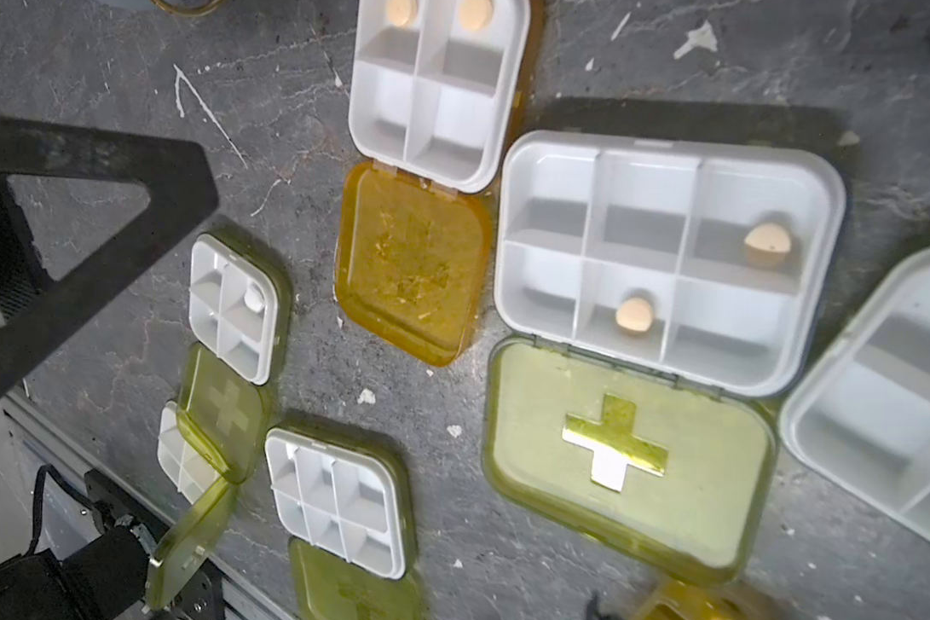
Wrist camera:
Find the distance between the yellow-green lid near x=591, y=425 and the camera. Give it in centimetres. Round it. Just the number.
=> 22
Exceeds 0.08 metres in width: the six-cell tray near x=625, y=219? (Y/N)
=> N
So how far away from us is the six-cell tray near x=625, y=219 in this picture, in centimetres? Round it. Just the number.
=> 18
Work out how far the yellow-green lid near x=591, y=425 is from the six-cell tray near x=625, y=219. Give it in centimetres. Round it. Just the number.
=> 8
